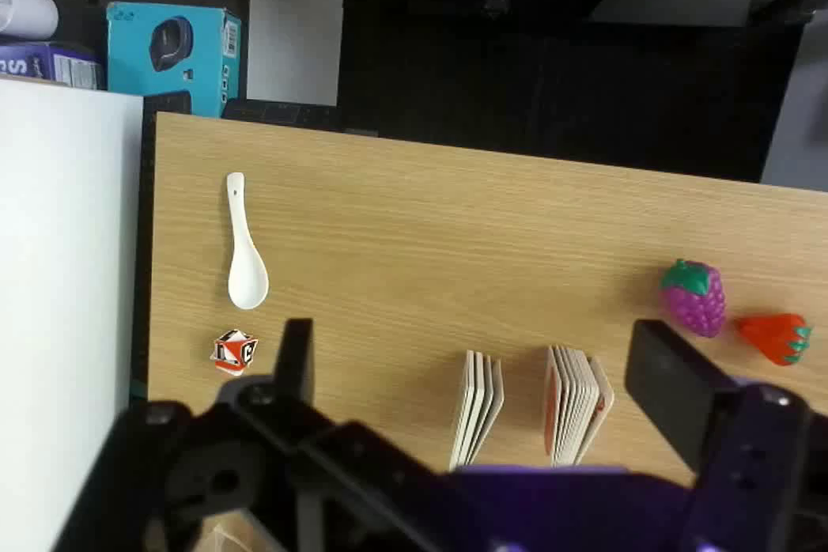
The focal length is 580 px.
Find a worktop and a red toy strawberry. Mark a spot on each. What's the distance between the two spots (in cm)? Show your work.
Worktop: pixel (414, 221), depth ≈ 57.1 cm
Red toy strawberry: pixel (772, 337), depth ≈ 49.9 cm
Difference in the image plane ≈ 31.9 cm
Depth difference = 57.1 - 49.9 = 7.2 cm
Distance = sqrt(difference in the image plane^2 + depth difference^2) = sqrt(31.9^2 + 7.2^2) = 32.7 cm
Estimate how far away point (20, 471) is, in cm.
58.1
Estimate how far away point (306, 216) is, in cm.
59.2
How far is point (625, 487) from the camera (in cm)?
9.2
